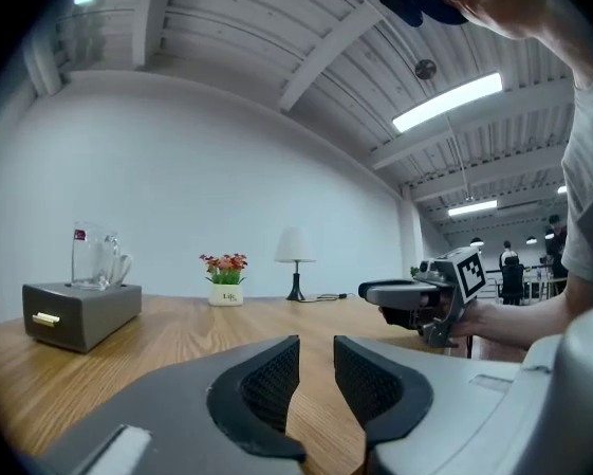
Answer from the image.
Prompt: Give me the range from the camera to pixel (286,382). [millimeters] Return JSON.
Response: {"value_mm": 75}

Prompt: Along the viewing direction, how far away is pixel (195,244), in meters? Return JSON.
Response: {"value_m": 1.085}

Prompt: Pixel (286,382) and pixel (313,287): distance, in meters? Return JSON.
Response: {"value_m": 1.489}

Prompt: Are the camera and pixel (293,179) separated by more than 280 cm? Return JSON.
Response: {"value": false}

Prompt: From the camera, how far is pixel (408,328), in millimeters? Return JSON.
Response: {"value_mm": 202}

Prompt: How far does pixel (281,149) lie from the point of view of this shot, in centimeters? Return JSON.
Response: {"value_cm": 160.5}

